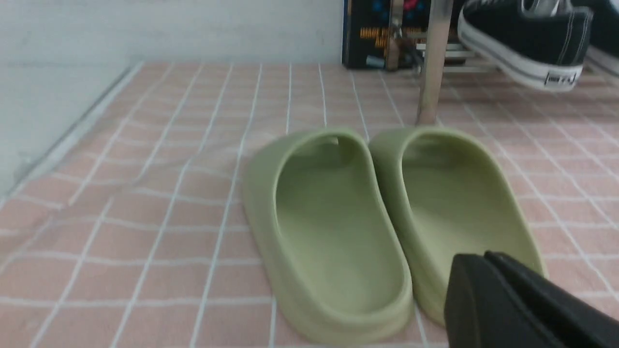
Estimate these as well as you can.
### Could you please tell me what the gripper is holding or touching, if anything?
Nothing that can be seen

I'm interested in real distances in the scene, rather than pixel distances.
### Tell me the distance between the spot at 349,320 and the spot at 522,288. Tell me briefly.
That's roughly 17.5cm.

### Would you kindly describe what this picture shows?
Two pale green, open, rounded holders stand side by side on a pinkish tiled surface, with a dark gripper part at the lower right and a rack holding black-and-white shoes behind them.

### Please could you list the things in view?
Two green holders, tiled surface, rack post, black-and-white shoes, dark box-like object, pale wall, dark gripper part

